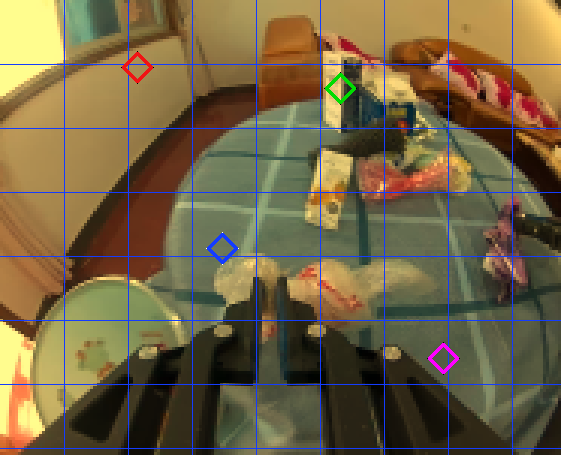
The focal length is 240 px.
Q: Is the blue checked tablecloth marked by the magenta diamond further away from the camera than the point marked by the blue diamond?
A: No.
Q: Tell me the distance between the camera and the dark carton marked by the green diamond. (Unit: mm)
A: Roughly 317 millimetres.
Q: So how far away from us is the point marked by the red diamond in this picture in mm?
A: Roughly 1230 millimetres.
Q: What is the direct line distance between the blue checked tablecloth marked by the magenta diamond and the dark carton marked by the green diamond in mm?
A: Roughly 364 millimetres.
